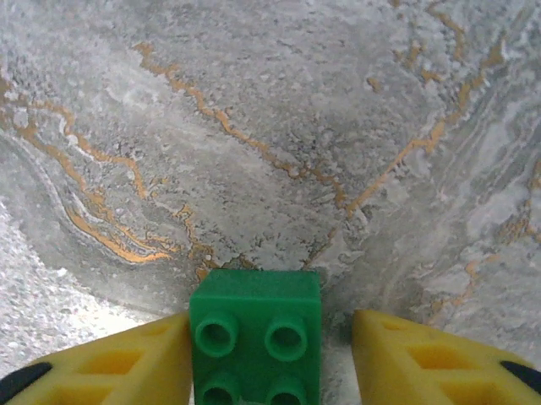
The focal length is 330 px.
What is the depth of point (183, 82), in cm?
9.1
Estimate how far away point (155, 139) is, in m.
0.09
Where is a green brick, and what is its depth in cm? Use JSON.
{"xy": [254, 320], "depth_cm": 7.9}
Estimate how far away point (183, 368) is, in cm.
8.1
